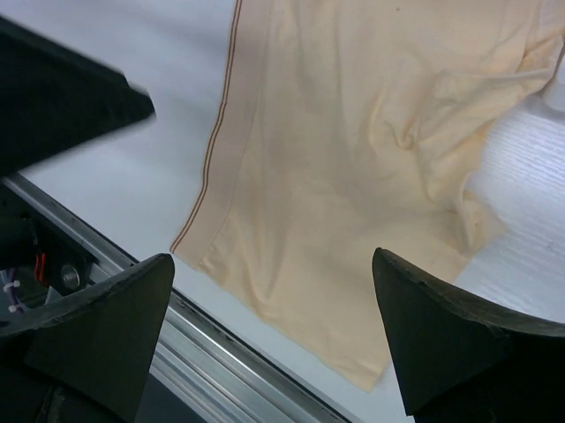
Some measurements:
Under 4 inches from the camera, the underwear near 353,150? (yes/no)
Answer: No.
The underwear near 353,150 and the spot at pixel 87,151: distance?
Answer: About 11.3 inches apart.
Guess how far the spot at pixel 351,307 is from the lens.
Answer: Somewhere near 10.7 inches.
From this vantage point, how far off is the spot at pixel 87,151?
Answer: I'd estimate 14.6 inches.
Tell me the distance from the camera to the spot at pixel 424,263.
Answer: Approximately 9.6 inches.
